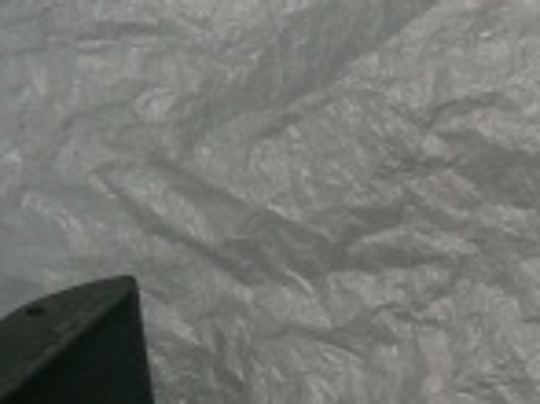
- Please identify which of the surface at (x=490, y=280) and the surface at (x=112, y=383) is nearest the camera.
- the surface at (x=112, y=383)
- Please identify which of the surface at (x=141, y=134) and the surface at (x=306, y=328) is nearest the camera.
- the surface at (x=306, y=328)
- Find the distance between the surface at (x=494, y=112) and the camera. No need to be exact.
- 14 centimetres
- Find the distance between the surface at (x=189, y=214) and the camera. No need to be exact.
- 15 centimetres
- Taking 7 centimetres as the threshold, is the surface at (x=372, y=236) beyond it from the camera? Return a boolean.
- true
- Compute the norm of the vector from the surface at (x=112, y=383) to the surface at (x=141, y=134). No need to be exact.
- 8 centimetres
